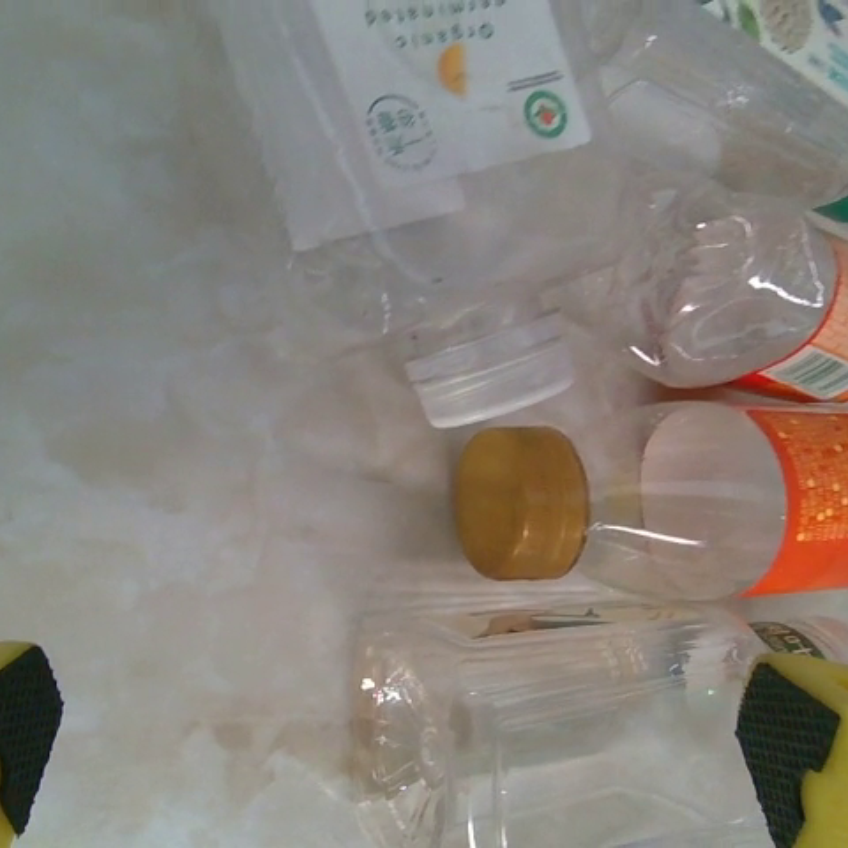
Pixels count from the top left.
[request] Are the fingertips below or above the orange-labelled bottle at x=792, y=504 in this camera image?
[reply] below
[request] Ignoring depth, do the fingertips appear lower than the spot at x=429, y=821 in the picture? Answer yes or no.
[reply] no
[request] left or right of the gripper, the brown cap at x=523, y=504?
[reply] right
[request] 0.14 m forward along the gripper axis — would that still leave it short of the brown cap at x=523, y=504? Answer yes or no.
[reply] no
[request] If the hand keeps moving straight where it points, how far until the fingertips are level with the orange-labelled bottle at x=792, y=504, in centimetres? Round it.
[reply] 8
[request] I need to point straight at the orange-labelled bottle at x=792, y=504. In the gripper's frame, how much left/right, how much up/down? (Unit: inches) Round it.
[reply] right: 4 / down: 1
